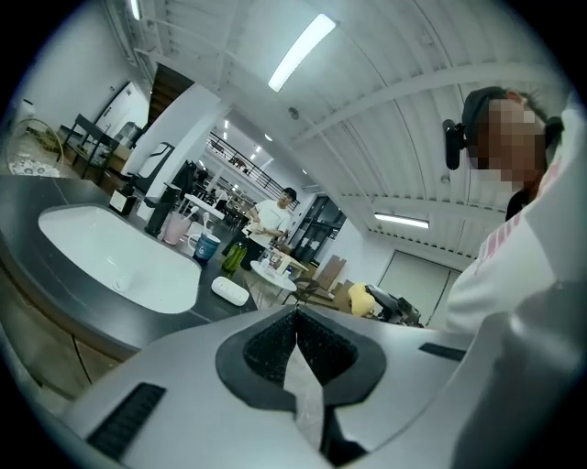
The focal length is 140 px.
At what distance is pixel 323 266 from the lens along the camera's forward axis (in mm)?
4853

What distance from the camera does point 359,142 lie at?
173.7 centimetres

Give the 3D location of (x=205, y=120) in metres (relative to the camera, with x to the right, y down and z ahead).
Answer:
(-1.495, -1.939, 1.638)

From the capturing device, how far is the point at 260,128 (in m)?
2.15

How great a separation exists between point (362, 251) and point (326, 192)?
91.90 inches

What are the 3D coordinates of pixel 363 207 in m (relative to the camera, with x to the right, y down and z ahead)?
(1.725, -0.749, 3.276)

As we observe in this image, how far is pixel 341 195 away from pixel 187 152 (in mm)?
3433

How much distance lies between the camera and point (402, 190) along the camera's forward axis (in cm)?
202.3

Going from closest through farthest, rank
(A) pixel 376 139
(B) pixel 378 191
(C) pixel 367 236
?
(A) pixel 376 139, (B) pixel 378 191, (C) pixel 367 236

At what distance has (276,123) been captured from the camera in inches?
86.05

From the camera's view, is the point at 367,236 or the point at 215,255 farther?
the point at 367,236

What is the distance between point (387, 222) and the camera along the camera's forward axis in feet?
10.58

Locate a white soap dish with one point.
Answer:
(229, 291)

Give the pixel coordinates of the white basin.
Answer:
(120, 258)

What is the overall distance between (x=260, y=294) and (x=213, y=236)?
6.389ft

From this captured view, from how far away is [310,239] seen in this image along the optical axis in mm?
5101

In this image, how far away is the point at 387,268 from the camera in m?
3.57

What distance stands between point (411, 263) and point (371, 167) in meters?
2.94

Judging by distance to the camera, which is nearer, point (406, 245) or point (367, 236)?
point (406, 245)

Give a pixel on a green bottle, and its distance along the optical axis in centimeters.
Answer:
[236,256], 49.8 centimeters
